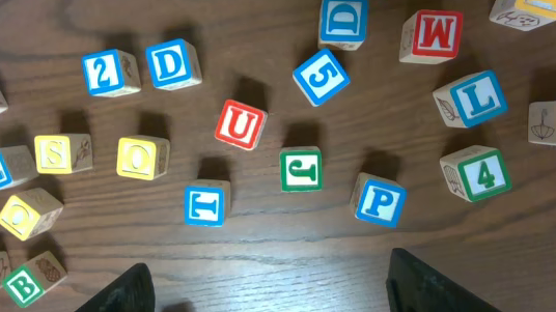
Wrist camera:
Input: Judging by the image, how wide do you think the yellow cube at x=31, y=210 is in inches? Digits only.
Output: 1.6
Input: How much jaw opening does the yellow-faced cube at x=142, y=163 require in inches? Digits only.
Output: 1.5
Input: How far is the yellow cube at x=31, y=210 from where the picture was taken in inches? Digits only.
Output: 10.8
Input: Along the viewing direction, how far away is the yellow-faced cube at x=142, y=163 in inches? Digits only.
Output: 10.1
